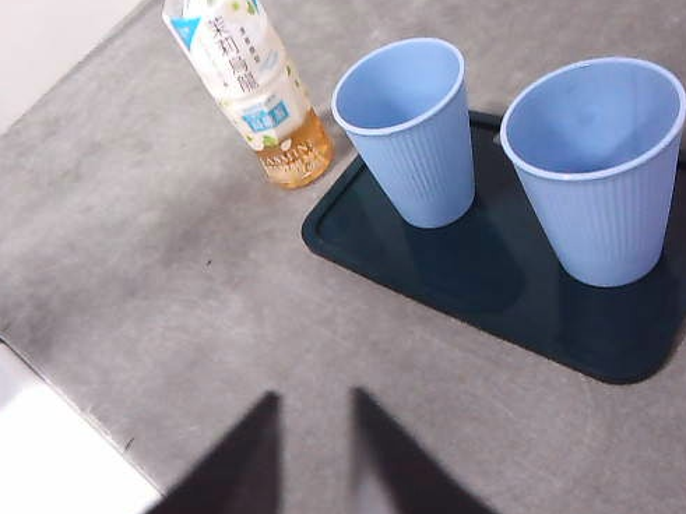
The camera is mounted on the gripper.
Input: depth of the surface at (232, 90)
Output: ~438 mm.
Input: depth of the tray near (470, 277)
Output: ~408 mm.
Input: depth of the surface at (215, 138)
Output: ~612 mm.
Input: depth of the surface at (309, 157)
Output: ~501 mm.
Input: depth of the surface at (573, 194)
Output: ~305 mm.
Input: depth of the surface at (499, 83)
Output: ~511 mm.
